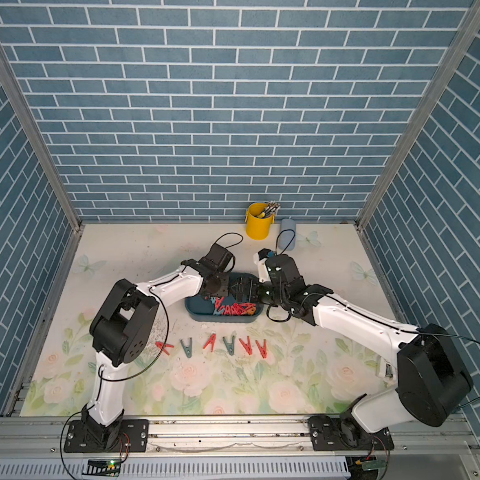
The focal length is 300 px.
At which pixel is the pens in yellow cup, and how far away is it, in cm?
(270, 210), 105.4 cm
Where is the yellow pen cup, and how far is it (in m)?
(258, 227), 1.148 m
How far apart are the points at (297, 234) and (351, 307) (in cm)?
64.7
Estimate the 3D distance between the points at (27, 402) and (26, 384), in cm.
6.2
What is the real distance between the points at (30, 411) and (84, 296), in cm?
35.6
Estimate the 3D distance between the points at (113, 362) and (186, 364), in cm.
37.3
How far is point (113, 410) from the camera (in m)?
0.631
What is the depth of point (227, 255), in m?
0.802
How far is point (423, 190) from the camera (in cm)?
92.7
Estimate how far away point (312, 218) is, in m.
1.261
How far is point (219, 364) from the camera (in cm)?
87.3
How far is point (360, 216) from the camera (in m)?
1.243
